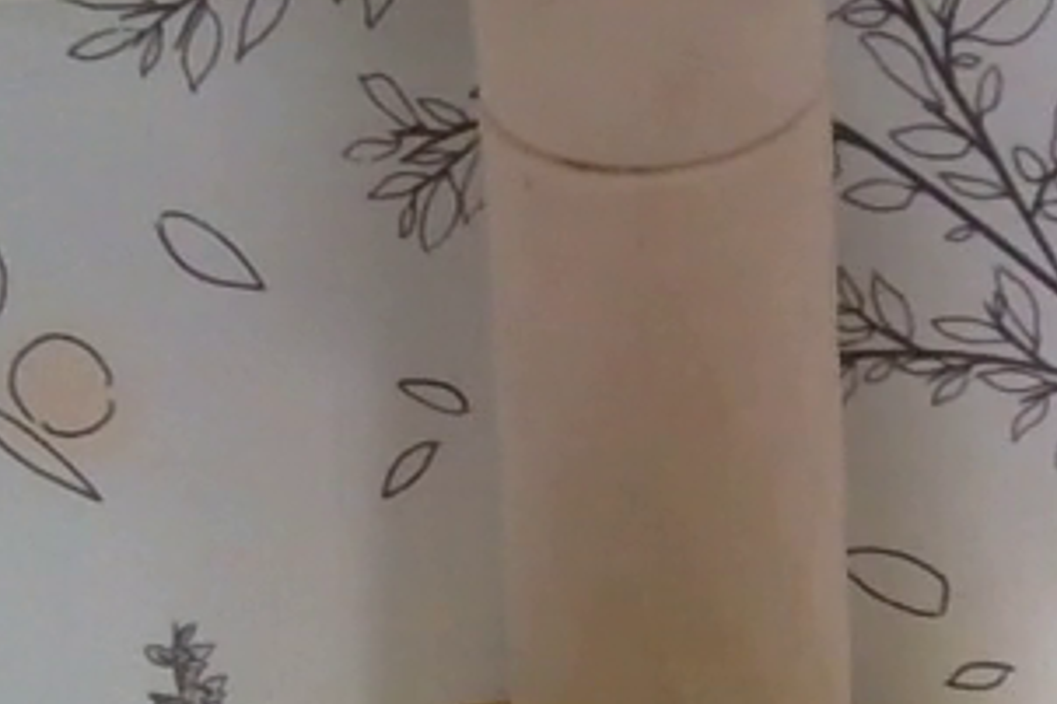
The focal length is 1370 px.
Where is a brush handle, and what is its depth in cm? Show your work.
Position in the image: (659, 506)
Edge pixels: (505, 544), (841, 528)
Span in the image = sqrt((841 - 505)^2 + (544 - 528)^2) = 336 px
Actual span ≈ 1.9 cm
Distance from the camera = focal length * actual span / span in the image = 1370 * 1.9 / 336 = 7.7 cm
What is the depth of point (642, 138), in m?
0.07
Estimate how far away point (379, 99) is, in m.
0.09
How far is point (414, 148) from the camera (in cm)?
9.1
